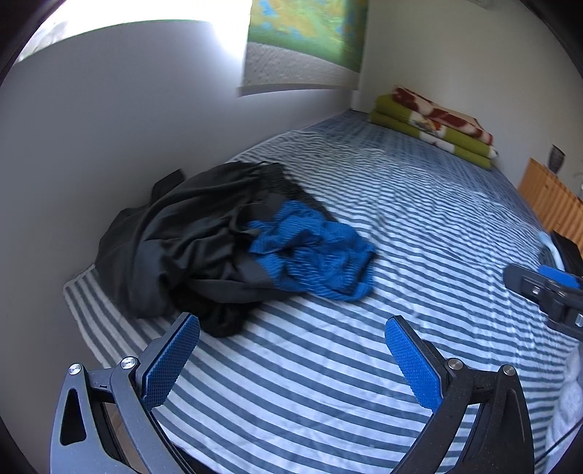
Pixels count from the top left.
Of the two, point column 327, row 232 and point column 221, row 157, the farther is point column 221, row 157.
Between point column 445, row 205 and point column 178, row 259, the one that comes first in depth is point column 178, row 259.
Of point column 124, row 239 and point column 454, row 189, the one in front from the camera's view is point column 124, row 239.
The picture puts point column 261, row 208 at a depth of 34 cm.
